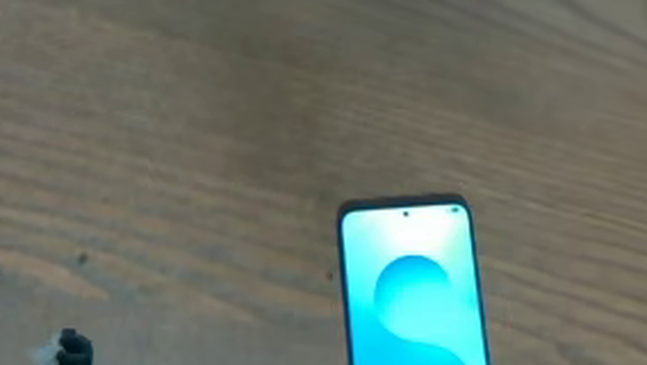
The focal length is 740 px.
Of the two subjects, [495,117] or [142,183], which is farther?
[495,117]

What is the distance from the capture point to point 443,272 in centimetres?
40.3

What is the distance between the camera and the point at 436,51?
1.448 ft

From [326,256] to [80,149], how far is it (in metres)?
0.14

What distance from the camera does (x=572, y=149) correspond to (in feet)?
1.45

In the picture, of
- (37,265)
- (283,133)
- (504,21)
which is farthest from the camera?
(504,21)

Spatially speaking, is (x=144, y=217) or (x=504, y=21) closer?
(x=144, y=217)

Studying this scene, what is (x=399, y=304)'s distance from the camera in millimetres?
397

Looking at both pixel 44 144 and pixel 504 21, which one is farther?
pixel 504 21

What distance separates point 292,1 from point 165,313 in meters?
0.19

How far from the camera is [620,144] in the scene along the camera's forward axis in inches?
17.57

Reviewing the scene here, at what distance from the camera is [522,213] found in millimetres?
426

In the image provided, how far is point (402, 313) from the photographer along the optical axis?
1.300ft

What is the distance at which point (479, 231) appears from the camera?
420 mm

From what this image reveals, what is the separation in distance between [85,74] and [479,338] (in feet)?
0.82

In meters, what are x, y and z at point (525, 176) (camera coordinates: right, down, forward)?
(0.121, -0.003, 0.432)

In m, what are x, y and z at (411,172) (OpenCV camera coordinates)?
(0.051, -0.006, 0.422)

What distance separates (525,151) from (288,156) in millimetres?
141

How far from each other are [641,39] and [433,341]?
24.6cm

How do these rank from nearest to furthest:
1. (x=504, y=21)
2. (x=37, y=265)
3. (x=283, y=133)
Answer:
(x=37, y=265) < (x=283, y=133) < (x=504, y=21)

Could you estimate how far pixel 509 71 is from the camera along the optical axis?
44.5cm

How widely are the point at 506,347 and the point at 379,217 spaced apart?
103mm

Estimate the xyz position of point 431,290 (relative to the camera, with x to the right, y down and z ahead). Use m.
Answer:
(0.060, 0.059, 0.401)
